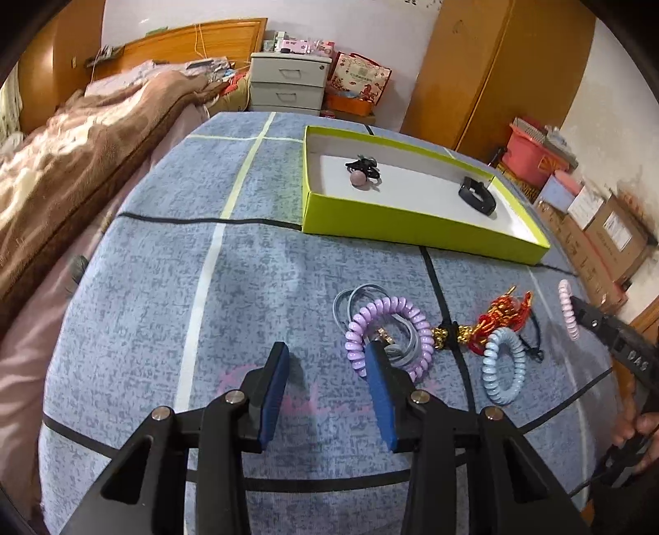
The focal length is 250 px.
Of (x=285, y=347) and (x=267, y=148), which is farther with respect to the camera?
(x=267, y=148)

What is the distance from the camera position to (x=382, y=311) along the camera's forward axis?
0.138 meters

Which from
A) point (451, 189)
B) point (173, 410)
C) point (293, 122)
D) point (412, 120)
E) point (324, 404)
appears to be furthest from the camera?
point (412, 120)

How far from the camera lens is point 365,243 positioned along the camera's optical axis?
18.3 cm

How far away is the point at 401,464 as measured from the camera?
9.7 centimetres

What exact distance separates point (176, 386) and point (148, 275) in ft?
0.240

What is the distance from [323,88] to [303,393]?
136.1 centimetres

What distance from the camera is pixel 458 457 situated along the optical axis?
101mm

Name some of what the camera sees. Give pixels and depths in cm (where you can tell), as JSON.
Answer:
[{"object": "purple coil tie", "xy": [387, 333]}, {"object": "pink coil tie", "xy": [569, 309]}, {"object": "black wristband", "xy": [478, 197]}, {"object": "light blue coil tie", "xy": [503, 364]}, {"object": "green-walled tray", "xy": [412, 224], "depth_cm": 17.4}, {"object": "pink bead", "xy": [358, 179], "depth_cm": 22.3}]

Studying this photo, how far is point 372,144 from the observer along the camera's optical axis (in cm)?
26.1

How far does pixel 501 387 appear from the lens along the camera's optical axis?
132 millimetres

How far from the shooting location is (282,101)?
3.426ft

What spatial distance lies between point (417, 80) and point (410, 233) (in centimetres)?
178.6

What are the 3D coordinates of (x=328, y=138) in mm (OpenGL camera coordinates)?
(3, 164, -253)

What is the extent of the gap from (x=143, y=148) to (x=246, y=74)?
1.020 meters

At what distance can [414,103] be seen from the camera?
51.10 inches

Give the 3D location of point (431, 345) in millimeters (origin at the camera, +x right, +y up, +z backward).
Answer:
(61, -36, -136)

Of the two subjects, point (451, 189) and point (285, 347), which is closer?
point (285, 347)
